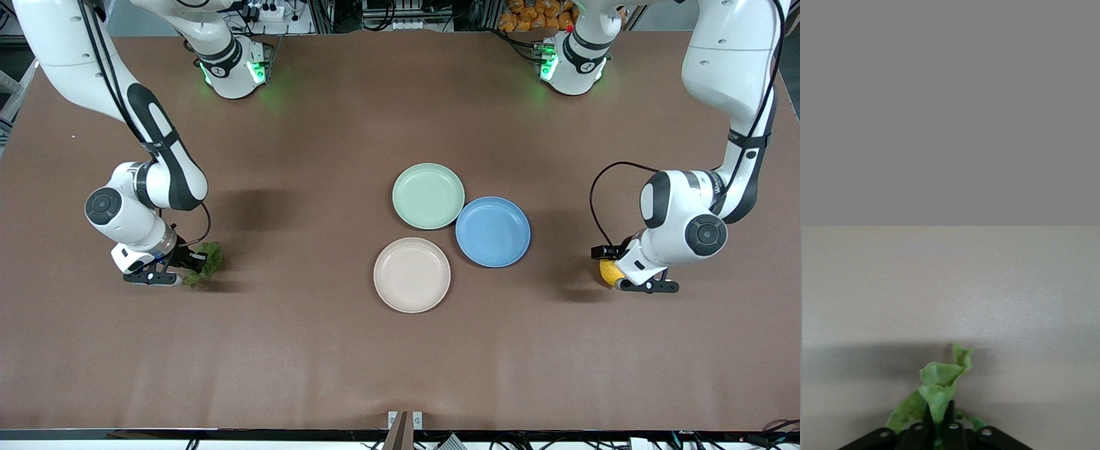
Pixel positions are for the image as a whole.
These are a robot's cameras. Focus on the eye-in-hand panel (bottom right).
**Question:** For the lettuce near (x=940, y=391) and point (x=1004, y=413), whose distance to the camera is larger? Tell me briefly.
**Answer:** That would be point (x=1004, y=413).

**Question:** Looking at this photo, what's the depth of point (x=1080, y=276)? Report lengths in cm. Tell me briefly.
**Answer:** Close to 15.1 centimetres.

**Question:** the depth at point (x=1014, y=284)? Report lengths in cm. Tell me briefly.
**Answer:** 15.3 centimetres, roughly.

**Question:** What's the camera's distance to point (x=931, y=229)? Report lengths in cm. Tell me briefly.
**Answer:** I'd say 15.5 centimetres.

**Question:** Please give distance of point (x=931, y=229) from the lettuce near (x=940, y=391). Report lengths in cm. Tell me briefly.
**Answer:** Around 12.4 centimetres, point to point.

